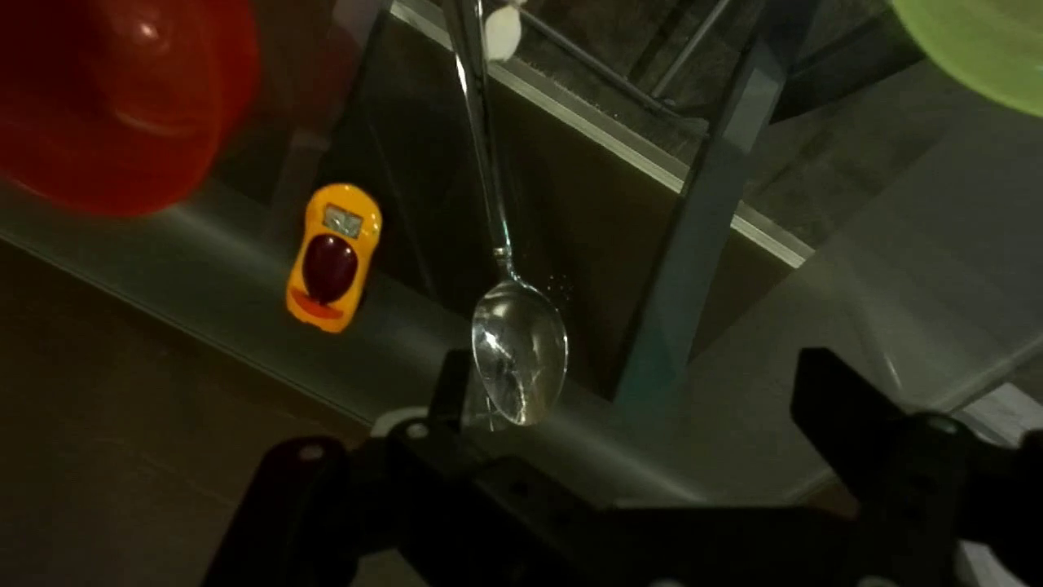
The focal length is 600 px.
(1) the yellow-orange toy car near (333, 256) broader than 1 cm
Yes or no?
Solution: yes
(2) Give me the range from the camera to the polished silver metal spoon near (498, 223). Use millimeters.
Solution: Close to 249 mm.
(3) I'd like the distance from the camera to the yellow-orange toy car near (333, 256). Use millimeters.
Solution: 248 mm.
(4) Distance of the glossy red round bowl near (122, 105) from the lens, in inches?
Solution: Depth: 9.3 in.
